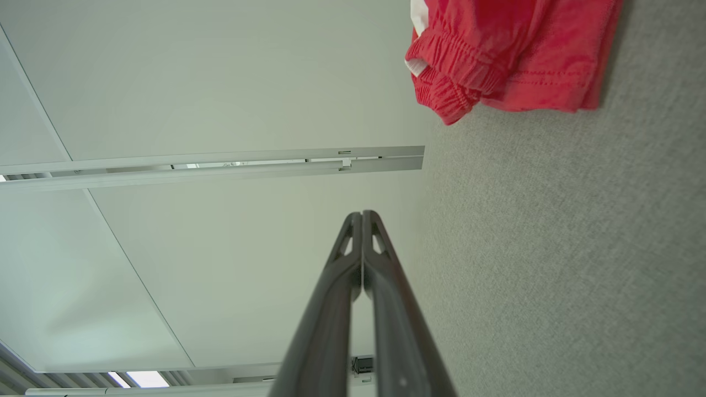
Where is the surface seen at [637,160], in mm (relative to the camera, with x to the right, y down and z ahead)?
(123, -16, 112)

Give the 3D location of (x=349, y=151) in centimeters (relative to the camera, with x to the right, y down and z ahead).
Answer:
(-0.8, -13.3, 77.8)

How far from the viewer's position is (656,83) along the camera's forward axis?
10.3 cm

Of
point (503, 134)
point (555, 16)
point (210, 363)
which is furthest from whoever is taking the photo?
point (210, 363)

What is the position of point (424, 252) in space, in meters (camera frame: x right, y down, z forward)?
(0.113, 0.086, 0.428)

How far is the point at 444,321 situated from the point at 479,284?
0.121 metres

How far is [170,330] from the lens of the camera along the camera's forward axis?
3.850 feet

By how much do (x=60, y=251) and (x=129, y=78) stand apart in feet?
2.292

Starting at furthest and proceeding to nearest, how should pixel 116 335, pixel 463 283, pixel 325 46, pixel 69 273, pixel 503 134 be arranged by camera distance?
pixel 116 335
pixel 69 273
pixel 325 46
pixel 463 283
pixel 503 134

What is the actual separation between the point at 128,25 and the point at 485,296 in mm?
846

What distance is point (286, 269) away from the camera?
1.003 m

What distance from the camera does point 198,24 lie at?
590 millimetres

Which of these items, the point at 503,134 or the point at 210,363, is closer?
the point at 503,134

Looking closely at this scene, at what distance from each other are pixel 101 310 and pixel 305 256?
900mm

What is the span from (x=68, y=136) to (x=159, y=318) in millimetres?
798

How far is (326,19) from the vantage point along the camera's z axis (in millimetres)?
605

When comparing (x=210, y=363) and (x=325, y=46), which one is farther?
(x=210, y=363)

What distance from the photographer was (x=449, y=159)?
0.313 meters

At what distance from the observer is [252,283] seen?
1.036m

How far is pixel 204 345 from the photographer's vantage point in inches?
49.46

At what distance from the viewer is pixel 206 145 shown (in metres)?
0.742

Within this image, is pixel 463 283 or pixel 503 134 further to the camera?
pixel 463 283

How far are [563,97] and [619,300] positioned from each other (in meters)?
0.100
